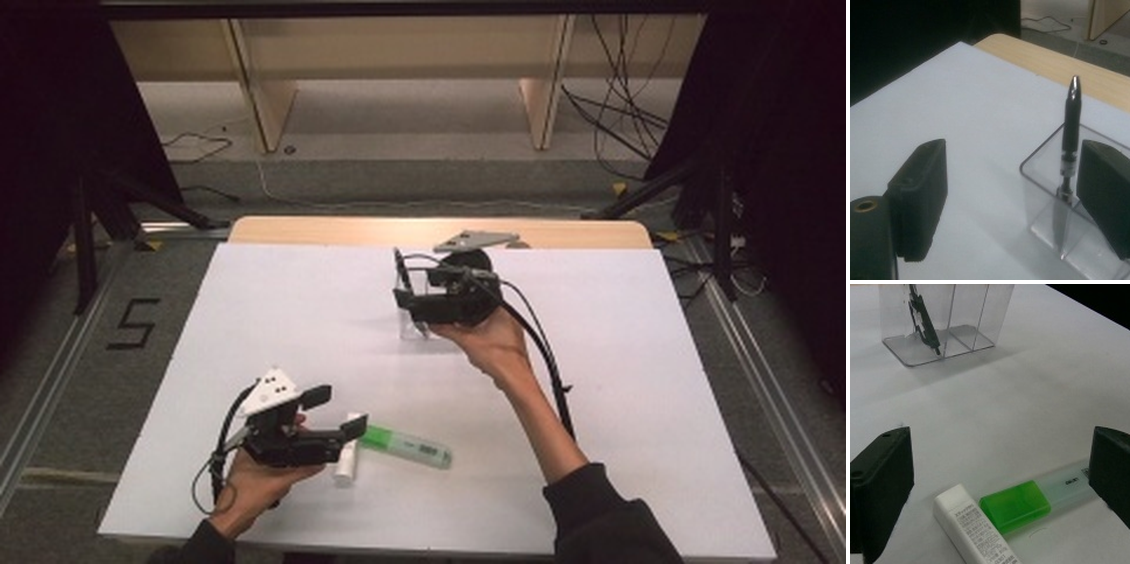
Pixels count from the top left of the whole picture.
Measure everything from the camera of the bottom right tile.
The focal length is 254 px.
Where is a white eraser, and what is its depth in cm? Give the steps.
Position in the image: (970, 526)
Endpoints: (955, 547), (990, 521)
Size in pixels = sqrt((990 - 955)^2 + (547 - 521)^2) = 44 px
Actual size ≈ 2.4 cm
Depth = focal length * actual size / size in pixels = 254 * 2.4 / 44 = 13.9 cm
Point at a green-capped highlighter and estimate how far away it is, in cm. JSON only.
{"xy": [1017, 503], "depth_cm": 15.6}
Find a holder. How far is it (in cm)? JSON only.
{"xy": [968, 319], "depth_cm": 25.9}
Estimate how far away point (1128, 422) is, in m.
0.275
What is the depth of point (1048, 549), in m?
0.156
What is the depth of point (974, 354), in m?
0.300
